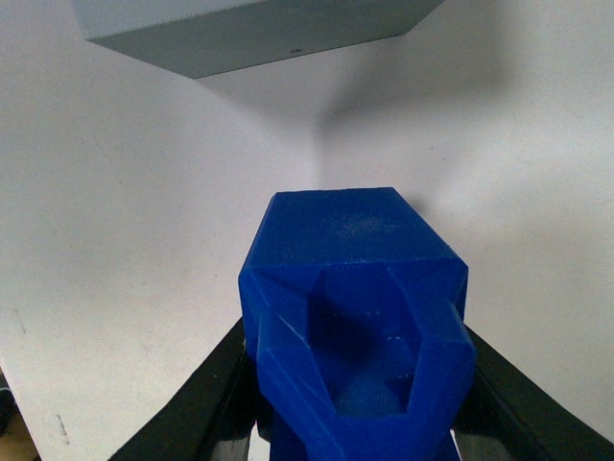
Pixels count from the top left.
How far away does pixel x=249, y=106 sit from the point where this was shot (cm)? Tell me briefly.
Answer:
The range from the camera to pixel x=249, y=106 is 16.4cm.
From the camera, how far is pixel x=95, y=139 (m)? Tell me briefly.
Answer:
The range from the camera to pixel x=95, y=139 is 0.165m.
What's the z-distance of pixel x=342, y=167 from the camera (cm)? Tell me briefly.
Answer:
Pixel x=342, y=167 lies at roughly 17.3cm from the camera.
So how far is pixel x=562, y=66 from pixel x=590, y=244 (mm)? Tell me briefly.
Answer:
A straight line from pixel x=562, y=66 to pixel x=590, y=244 would be 86mm long.
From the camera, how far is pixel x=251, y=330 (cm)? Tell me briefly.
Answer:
Pixel x=251, y=330 appears at a camera distance of 7.5cm.
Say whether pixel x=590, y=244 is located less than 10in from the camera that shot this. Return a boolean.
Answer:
True
